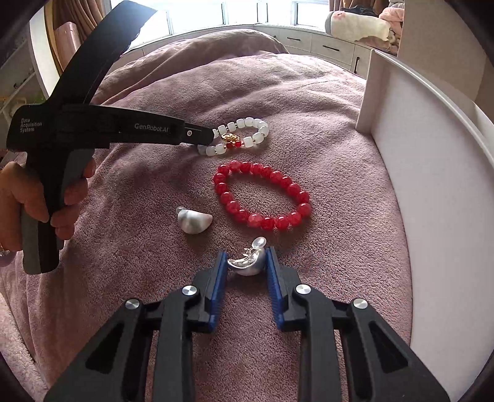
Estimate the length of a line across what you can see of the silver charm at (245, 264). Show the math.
Actual size ≈ 2.2 cm
Opposite edges: (235, 272), (265, 250)
Size in pixels = sqrt((265 - 235)^2 + (272 - 250)^2) = 37 px
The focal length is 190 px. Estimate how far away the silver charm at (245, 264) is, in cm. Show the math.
Distance = focal length * actual size / size in pixels = 190 * 2.2 / 37 = 11.3 cm
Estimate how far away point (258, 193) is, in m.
0.14
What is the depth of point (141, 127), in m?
0.09
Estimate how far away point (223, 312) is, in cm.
9.7
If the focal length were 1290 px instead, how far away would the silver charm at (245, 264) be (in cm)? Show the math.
Distance = focal length * actual size / size in pixels = 1290 * 2.2 / 37 = 76.7 cm
